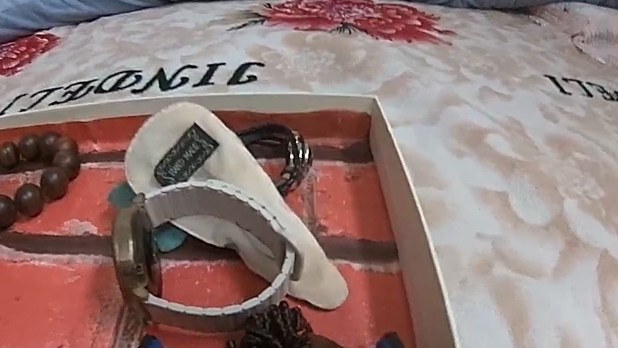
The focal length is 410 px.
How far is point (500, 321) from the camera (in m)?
0.147
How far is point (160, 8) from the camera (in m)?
0.590
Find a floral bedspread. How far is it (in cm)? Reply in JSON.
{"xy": [606, 214], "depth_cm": 18.7}
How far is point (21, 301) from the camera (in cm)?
16.9
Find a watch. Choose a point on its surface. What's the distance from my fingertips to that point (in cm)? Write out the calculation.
Where the fingertips would meet: at (270, 343), depth ≈ 12.9 cm
Watch: at (137, 265), depth ≈ 14.0 cm
Forward = object depth - fingertip depth = 14.0 - 12.9 = 1.1 cm
Right of the fingertips ≈ -4.8 cm
Down from the fingertips ≈ -2.5 cm
Total distance = √(forward² + right² + down²) = √(1.1² + (-4.8)² + (-2.5)²) = 5.5 cm
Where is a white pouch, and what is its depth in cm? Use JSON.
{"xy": [319, 282], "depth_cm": 16.4}
